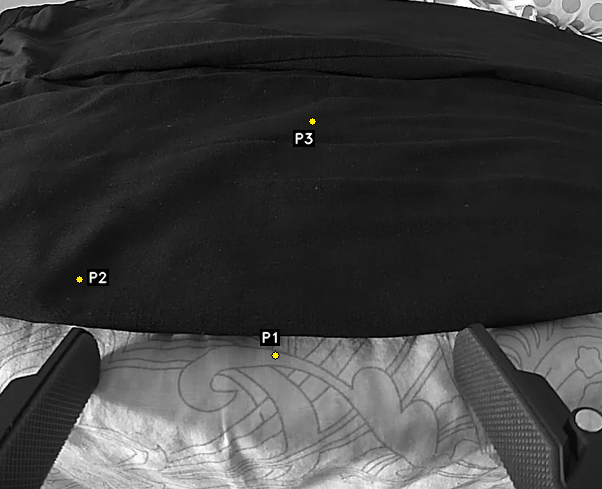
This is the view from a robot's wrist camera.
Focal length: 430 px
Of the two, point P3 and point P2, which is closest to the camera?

point P2

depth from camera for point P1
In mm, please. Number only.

111

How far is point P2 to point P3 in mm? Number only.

127

